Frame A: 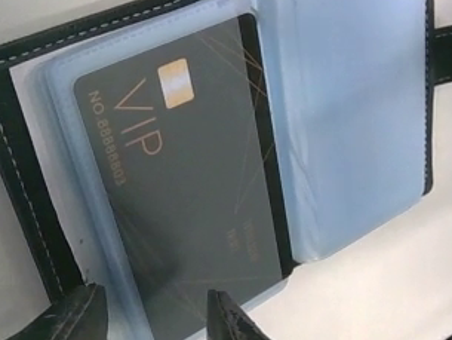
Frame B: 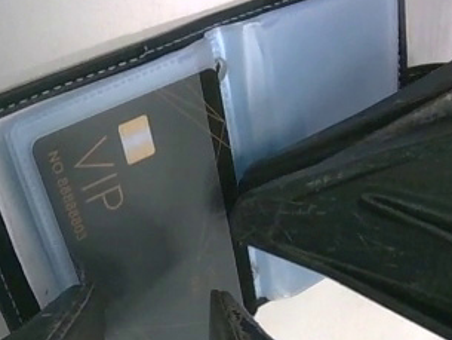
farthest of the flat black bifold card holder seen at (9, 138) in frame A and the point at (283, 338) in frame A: The point at (283, 338) in frame A.
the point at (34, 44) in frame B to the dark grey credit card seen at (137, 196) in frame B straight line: 46 millimeters.
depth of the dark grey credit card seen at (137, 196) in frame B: 154 millimeters.
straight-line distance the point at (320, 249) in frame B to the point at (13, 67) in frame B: 91 millimeters.
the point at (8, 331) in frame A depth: 150 millimeters.
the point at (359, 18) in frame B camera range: 193 millimeters.
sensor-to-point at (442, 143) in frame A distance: 249 millimeters.
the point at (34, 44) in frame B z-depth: 138 millimeters.
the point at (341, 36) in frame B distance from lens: 189 millimeters.
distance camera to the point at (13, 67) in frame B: 137 millimeters.
